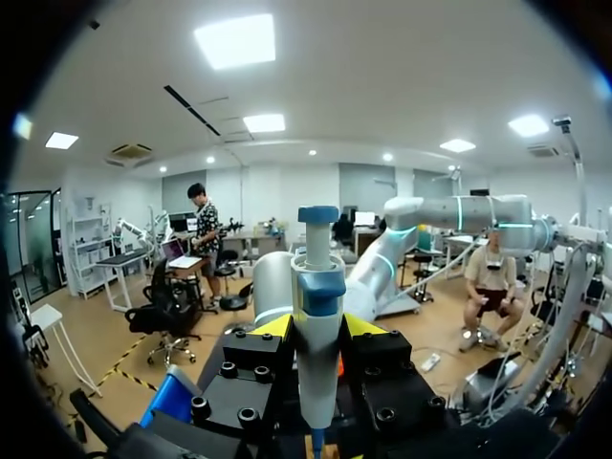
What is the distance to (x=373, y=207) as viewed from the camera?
18.142ft

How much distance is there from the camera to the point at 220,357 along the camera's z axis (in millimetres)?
573

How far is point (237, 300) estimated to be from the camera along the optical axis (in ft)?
6.28

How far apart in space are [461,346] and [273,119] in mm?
3630

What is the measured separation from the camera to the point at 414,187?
5.51m

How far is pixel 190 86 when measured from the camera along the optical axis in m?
1.34

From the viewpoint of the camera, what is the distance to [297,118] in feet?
8.72

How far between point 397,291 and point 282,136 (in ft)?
10.71

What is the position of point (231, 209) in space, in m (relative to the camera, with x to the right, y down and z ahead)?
(-2.274, -0.799, 5.154)

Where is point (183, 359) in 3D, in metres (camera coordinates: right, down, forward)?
(-1.217, 1.102, 1.326)

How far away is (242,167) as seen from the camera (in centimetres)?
505.1

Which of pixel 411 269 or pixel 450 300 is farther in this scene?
pixel 411 269

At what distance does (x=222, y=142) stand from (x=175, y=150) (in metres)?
1.06

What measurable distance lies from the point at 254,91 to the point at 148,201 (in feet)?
16.19

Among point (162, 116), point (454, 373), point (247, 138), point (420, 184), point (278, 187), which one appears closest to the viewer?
point (454, 373)

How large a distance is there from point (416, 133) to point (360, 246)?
3.24 meters

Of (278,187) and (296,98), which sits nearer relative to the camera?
(296,98)

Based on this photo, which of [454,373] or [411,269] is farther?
[411,269]

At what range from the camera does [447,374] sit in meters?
1.12

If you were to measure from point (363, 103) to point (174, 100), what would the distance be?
2.37m

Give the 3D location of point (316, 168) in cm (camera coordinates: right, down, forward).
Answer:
(1.2, -187.9, 518.8)

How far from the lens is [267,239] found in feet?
12.66

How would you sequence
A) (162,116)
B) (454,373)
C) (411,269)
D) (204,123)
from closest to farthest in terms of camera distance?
(454,373) → (162,116) → (204,123) → (411,269)
